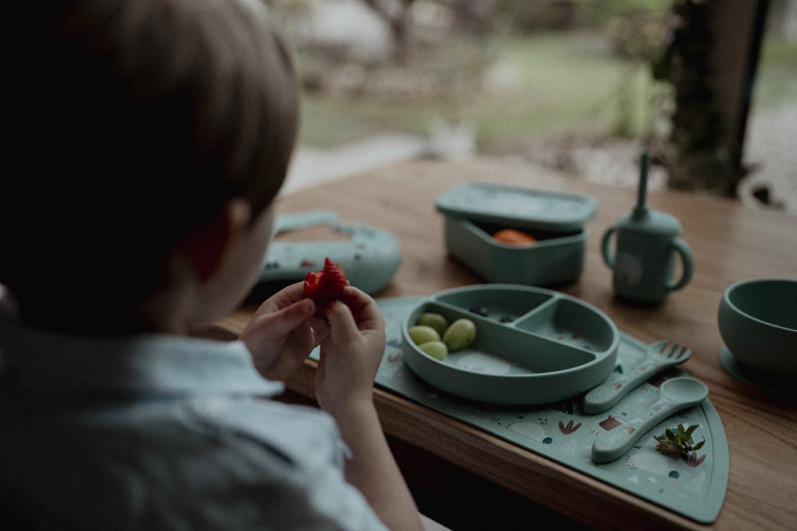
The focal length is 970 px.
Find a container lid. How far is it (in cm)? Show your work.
Pixel: (517, 206)
Opposite edges: (437, 198), (593, 214)
Span in pixels = √((593 − 437)² + (214 − 198)²) = 157 px
Physical span ≈ 17.6 cm
Distance from the camera = focal length × physical span ÷ span in pixels = 970 × 17.6 ÷ 157 = 108.7 cm
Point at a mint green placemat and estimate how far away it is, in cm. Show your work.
Pixel: (582, 428)
Opposite edges: (316, 354), (725, 479)
Span in pixels = √((725 − 316)² + (479 − 354)²) = 428 px
Physical span ≈ 33.9 cm
Distance from the camera = focal length × physical span ÷ span in pixels = 970 × 33.9 ÷ 428 = 76.8 cm
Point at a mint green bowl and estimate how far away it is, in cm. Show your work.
Pixel: (517, 346)
Opposite edges: (401, 342), (617, 348)
Span in pixels = √((617 − 401)² + (348 − 342)²) = 216 px
Physical span ≈ 19.3 cm
Distance from the camera = focal length × physical span ÷ span in pixels = 970 × 19.3 ÷ 216 = 86.7 cm
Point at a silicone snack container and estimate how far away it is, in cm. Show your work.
Pixel: (525, 216)
Opposite edges: (437, 208), (585, 242)
Span in pixels = √((585 − 437)² + (242 − 208)²) = 152 px
Physical span ≈ 16.4 cm
Distance from the camera = focal length × physical span ÷ span in pixels = 970 × 16.4 ÷ 152 = 104.7 cm
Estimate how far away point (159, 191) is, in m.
0.599
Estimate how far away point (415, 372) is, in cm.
84.5
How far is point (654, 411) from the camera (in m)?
0.794
